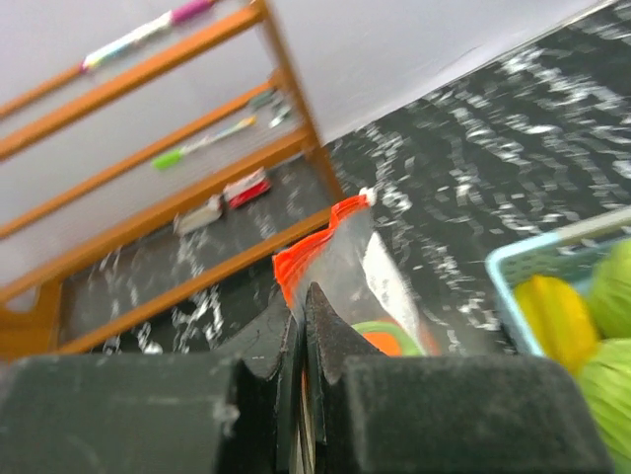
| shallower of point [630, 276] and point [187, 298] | point [630, 276] |
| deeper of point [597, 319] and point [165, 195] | point [165, 195] |
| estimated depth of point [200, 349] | 0.496m |
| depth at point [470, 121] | 0.574m |
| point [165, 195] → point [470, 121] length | 0.445m |
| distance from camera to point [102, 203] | 0.483m |
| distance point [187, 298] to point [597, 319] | 0.477m |
